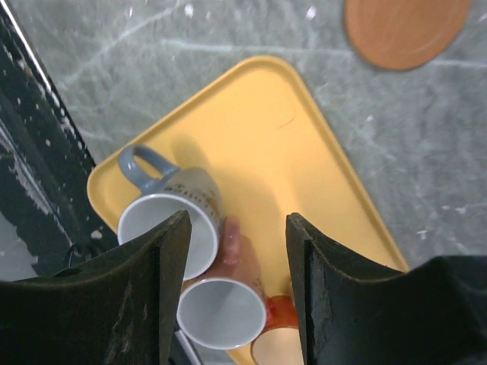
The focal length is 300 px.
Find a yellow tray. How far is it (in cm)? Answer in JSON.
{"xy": [254, 127], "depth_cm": 26.0}
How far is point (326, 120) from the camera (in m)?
0.258
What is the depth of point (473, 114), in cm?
25.1
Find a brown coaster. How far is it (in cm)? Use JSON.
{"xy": [398, 34], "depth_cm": 22.7}
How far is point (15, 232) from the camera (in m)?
0.309
